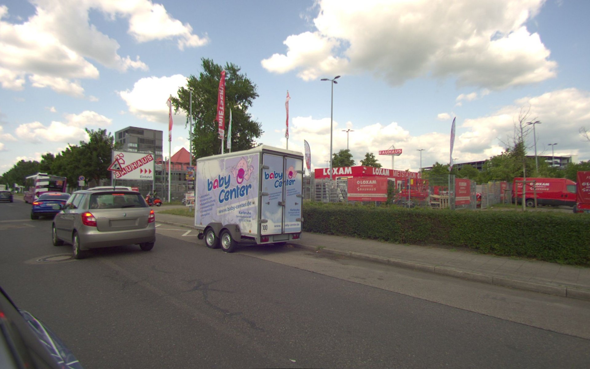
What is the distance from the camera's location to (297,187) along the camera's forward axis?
826 cm

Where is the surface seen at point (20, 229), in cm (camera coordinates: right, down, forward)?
(-1128, 186, 1282)

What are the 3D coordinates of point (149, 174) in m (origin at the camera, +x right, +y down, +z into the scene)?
(-15.56, -0.97, 33.86)

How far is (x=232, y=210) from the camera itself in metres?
8.00

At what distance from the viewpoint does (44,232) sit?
461 inches

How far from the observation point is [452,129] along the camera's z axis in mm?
18682

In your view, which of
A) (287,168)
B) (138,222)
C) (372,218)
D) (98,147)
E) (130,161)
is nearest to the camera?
(138,222)

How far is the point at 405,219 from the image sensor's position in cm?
874

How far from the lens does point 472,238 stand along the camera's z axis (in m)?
7.62

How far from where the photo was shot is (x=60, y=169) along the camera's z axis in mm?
49540

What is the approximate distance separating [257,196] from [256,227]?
2.41 feet

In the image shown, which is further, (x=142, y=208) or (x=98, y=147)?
(x=98, y=147)

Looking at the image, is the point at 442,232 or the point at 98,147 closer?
the point at 442,232

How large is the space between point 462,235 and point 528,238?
52.1 inches

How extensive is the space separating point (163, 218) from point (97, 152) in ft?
140

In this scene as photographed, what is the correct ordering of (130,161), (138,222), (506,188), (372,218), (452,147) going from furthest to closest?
(130,161) → (506,188) → (452,147) → (372,218) → (138,222)

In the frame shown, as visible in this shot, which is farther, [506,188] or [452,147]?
[506,188]

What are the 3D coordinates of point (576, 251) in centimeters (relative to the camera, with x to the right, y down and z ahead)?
(580, 134, 622)

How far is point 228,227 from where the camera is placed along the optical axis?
8105 mm

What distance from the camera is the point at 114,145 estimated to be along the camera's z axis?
44.2 meters

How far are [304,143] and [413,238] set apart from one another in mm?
18647

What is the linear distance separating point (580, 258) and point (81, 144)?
49.7m

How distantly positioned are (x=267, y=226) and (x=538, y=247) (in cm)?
601
